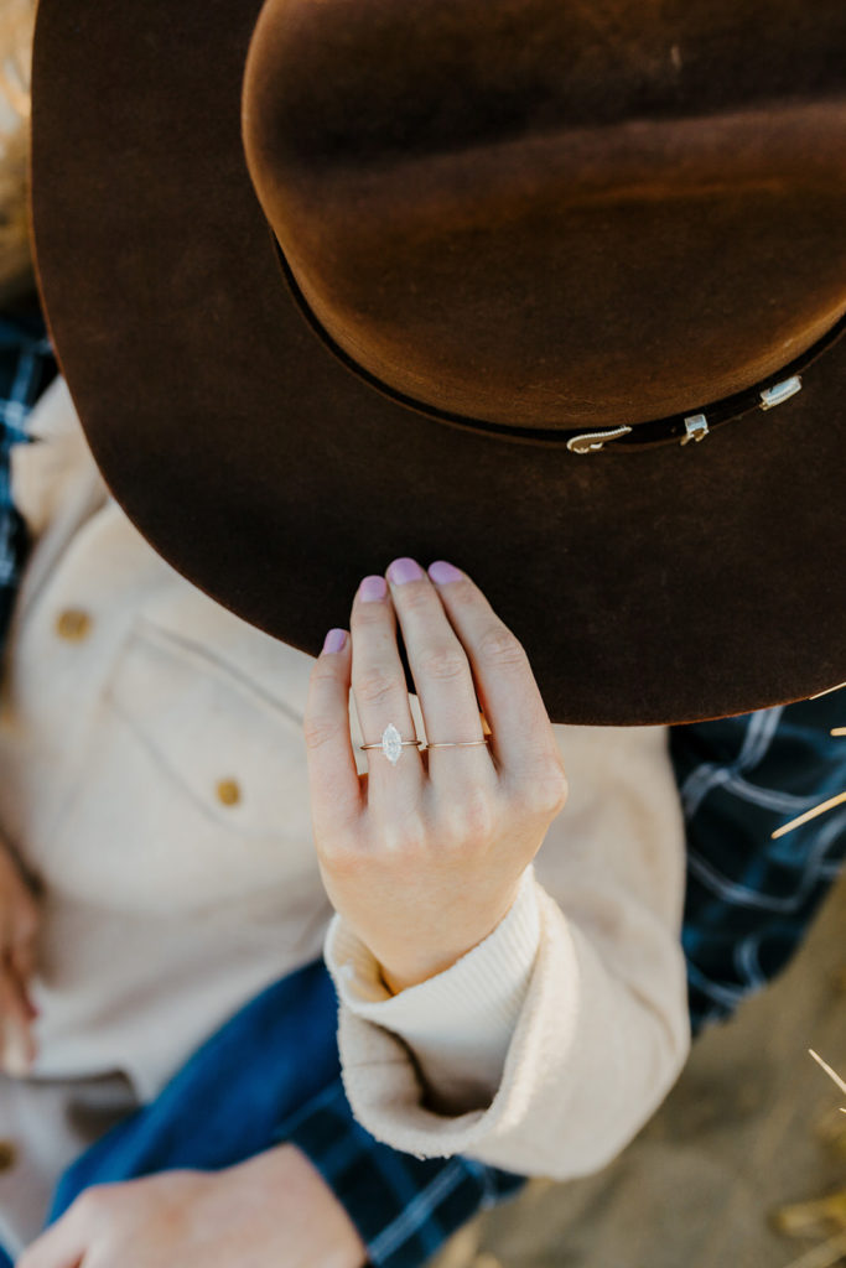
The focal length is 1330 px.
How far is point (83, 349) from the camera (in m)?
0.522
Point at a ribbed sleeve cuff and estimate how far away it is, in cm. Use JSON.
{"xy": [451, 1002], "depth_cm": 55.8}
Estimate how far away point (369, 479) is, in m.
0.493
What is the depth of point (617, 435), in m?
0.459
